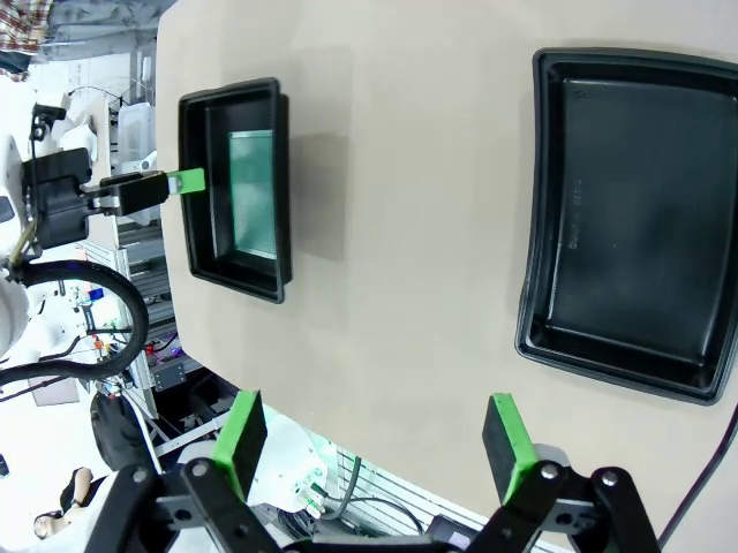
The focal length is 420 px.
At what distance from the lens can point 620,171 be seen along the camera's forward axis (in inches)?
8.25

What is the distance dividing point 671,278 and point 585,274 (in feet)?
0.191

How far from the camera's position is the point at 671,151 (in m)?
0.186

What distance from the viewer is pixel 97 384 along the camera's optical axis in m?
1.650

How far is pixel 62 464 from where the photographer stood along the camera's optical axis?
2.136 metres

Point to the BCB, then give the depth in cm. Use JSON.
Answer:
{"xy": [254, 197], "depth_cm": 37.8}

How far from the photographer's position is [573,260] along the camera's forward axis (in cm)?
24.2

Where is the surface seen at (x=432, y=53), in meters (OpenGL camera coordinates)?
(0.047, 0.173, -0.268)

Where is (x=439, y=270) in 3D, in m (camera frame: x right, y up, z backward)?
(0.055, 0.013, -0.314)

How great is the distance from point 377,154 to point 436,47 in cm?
9.9

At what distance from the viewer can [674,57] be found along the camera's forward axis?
148 mm

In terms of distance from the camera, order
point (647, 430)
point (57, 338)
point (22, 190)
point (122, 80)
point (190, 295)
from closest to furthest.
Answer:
point (647, 430) → point (22, 190) → point (190, 295) → point (57, 338) → point (122, 80)

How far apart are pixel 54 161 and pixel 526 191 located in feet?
1.268

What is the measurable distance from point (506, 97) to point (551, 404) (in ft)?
0.723

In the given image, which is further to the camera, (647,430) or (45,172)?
(45,172)

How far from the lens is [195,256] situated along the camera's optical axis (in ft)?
1.346

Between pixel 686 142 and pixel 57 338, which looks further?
pixel 57 338

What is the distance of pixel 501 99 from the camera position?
0.248 meters

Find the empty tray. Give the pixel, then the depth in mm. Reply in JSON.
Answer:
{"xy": [542, 229], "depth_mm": 223}
